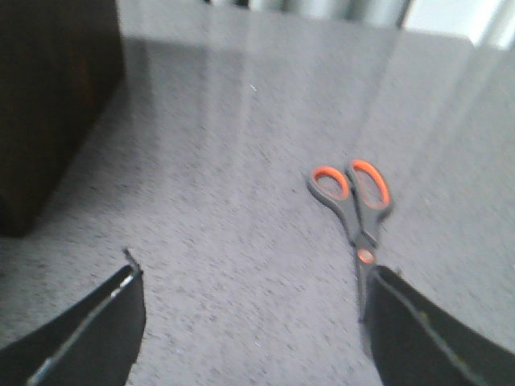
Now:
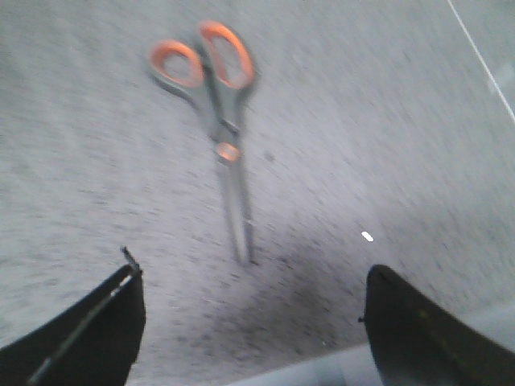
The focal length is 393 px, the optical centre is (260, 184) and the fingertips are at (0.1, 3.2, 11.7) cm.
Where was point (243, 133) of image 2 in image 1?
[378, 247]
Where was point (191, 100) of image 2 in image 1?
[338, 210]
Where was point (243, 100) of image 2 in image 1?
[380, 221]
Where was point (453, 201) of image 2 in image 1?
out of view
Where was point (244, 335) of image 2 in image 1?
out of view
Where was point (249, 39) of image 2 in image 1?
[388, 178]
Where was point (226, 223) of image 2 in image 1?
[356, 314]
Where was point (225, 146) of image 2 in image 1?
[364, 251]
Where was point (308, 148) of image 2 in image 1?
[435, 273]
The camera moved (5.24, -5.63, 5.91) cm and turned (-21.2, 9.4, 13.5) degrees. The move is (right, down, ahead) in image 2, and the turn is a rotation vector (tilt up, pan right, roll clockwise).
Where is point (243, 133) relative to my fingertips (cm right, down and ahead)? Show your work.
Match in image 1: (378, 247)
Lens distortion: small
Without the rotation = (378, 247) rotated by (21.2, -9.4, -13.5) degrees = (306, 80)
Shift in x = 306 - 243 = 63 px
Pixels from centre = 306 - 260 = 46 px
Depth = (focal length · move right - pixels from centre · move ahead) / shift = (393 · 5.24 - 46 · 5.91) / 63 = (2059.32 - 271.86) / 63 = 1787.46 / 63 = 28.4 cm
Right of the camera = (x - centre x) · depth / focal length = (243 - 260) · 28.4 / 393 = -1.2 cm
Down from the camera = (y - centre y) · depth / focal length = (133 - 184) · 28.4 / 393 = -3.7 cm
Offset = (right, down, depth) - fingertips = (-1.2, -3.7, 28.4) - (0.1, 3.2, 11.7) = (-1.3, -6.9, 16.7) cm
If I closed now, would that point be between the fingertips? no
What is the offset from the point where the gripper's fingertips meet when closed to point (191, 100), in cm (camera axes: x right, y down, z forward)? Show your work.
Match in image 1: (338, 210)
Lens distortion: small
Without the rotation = (338, 210) rotated by (21.2, -9.4, -13.5) degrees = (261, 50)
Shift in x = 261 - 191 = 70 px
Pixels from centre = 261 - 260 = 1 px
Depth = (focal length · move right - pixels from centre · move ahead) / shift = (393 · 5.24 - 1 · 5.91) / 70 = (2059.32 - 5.91) / 70 = 2053.41 / 70 = 29.3 cm
Right of the camera = (x - centre x) · depth / focal length = (191 - 260) · 29.3 / 393 = -5.1 cm
Down from the camera = (y - centre y) · depth / focal length = (100 - 184) · 29.3 / 393 = -6.3 cm
Offset = (right, down, depth) - fingertips = (-5.1, -6.3, 29.3) - (0.1, 3.2, 11.7) = (-5.2, -9.5, 17.6) cm
If I closed now, would that point be between the fingertips? no
